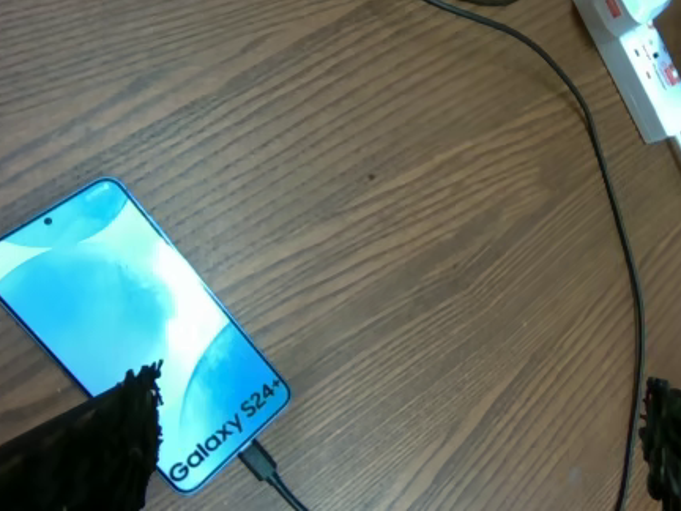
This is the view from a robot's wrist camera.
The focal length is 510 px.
the phone @ column 87, row 275 left/right from fingers = left by 15.9 centimetres
claw alignment to the socket @ column 634, row 52 = right by 20.0 centimetres, then up by 1.3 centimetres
the phone @ column 87, row 275 camera depth = 25.4 centimetres
distance from camera to the socket @ column 634, row 52 = 44.8 centimetres
